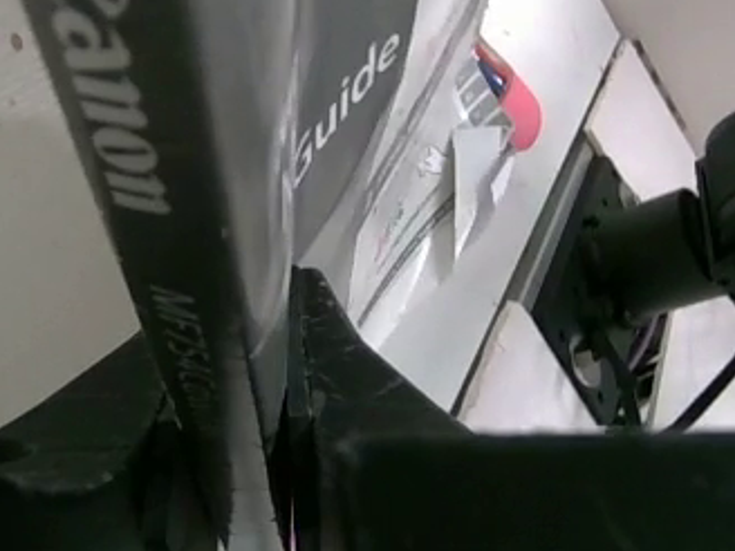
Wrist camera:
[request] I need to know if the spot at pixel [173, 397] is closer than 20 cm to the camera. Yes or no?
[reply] Yes
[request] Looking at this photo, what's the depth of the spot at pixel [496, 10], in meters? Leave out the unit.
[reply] 0.54
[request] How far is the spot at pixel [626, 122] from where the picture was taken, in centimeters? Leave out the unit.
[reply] 66
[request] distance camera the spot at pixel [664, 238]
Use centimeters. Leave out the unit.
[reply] 48
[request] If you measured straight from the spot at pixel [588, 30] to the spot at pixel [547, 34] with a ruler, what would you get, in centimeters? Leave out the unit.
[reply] 9
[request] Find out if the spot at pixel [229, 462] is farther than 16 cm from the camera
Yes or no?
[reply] No
